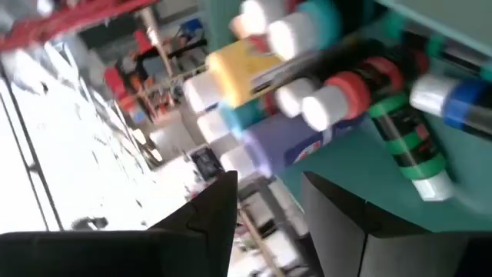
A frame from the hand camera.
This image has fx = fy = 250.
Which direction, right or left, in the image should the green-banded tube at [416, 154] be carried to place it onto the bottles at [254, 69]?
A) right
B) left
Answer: B) left
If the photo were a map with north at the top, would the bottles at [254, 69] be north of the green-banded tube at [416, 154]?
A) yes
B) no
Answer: A) yes
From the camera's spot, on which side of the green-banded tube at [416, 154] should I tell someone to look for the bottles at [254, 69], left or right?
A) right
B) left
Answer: B) left
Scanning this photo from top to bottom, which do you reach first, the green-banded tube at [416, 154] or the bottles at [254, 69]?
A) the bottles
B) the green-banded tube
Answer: A) the bottles
